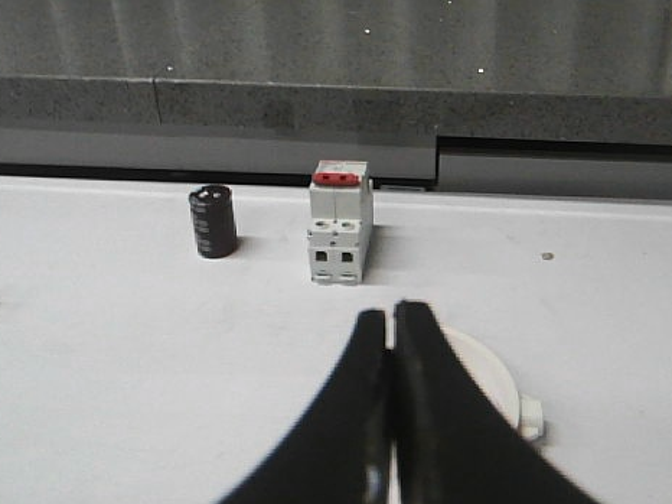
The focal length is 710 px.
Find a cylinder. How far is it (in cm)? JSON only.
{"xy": [209, 201], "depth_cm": 50.7}
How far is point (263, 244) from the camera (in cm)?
54.1
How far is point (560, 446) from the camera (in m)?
0.369
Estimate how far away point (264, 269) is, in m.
0.513
